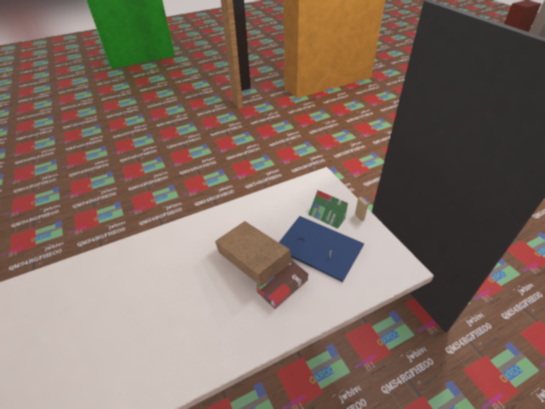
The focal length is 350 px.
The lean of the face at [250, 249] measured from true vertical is 80 degrees.
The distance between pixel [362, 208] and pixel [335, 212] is 3.1 inches.
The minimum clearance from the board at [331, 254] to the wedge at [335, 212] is 0.7 inches.
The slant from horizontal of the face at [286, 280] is 0 degrees.
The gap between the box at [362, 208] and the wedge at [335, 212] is 1.4 inches.
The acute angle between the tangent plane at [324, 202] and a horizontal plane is 54 degrees.
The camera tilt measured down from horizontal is 45 degrees.
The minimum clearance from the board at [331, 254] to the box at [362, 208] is 3.3 inches.
